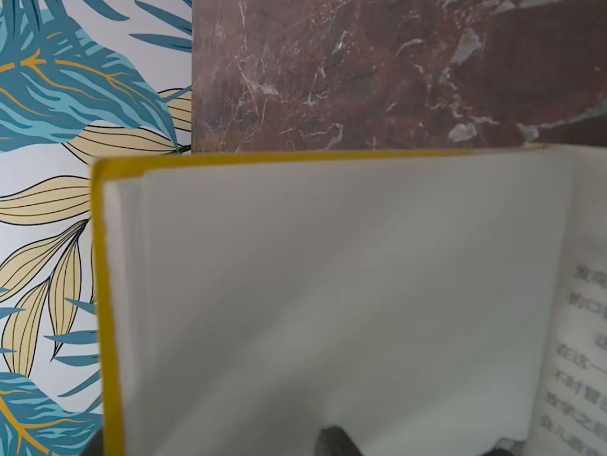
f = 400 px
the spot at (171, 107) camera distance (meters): 0.634
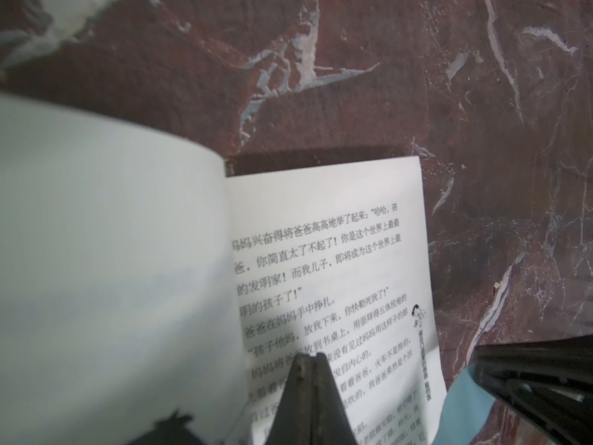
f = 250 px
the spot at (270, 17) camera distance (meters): 0.112
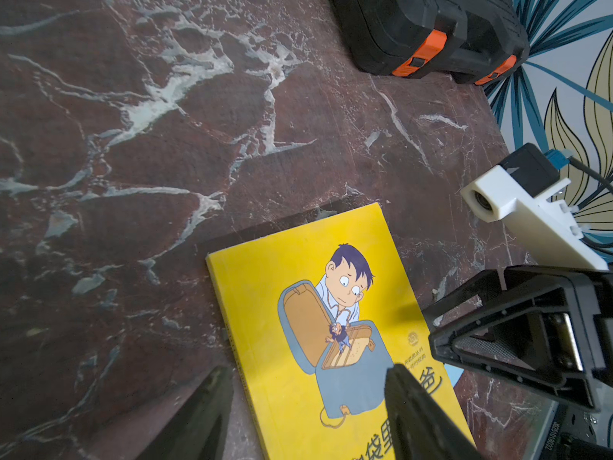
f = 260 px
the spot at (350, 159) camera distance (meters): 0.252
